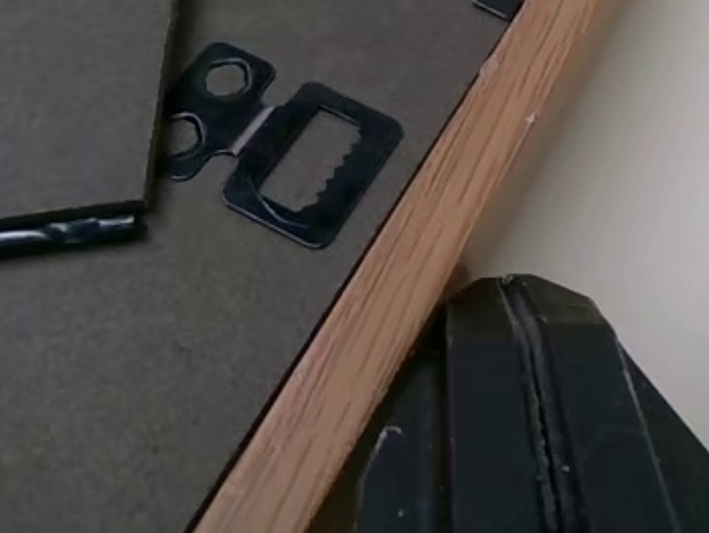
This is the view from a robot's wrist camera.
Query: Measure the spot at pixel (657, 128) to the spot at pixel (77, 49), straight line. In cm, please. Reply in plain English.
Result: I'd say 9.3 centimeters.
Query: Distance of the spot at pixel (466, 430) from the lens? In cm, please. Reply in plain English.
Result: 6.4 centimeters.
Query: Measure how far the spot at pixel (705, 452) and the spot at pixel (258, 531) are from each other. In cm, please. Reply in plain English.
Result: About 4.0 centimeters, straight-line.
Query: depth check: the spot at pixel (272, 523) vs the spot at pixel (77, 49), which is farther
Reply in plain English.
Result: The more distant is the spot at pixel (77, 49).
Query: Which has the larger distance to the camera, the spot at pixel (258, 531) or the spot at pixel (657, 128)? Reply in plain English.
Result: The spot at pixel (657, 128) is deeper.
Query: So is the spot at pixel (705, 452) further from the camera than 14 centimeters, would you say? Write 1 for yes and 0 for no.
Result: 0
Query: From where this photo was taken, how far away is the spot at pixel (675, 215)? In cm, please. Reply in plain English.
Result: The spot at pixel (675, 215) sits about 12.8 centimeters away.
